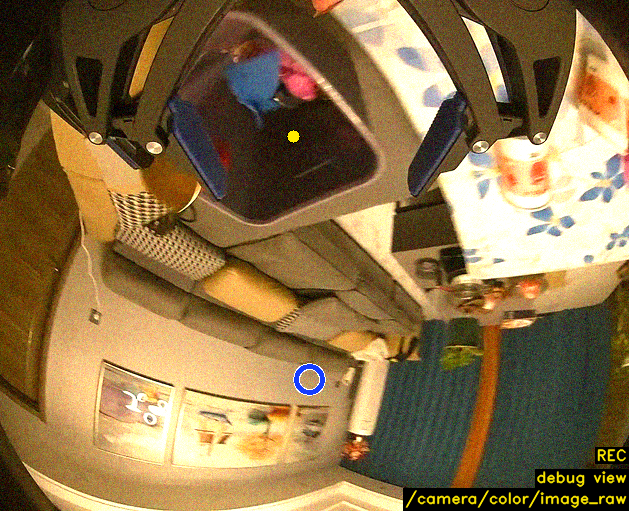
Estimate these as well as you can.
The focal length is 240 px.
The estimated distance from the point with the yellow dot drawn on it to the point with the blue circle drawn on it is 2610 millimeters.
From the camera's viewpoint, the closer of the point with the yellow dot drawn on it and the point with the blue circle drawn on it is the point with the yellow dot drawn on it.
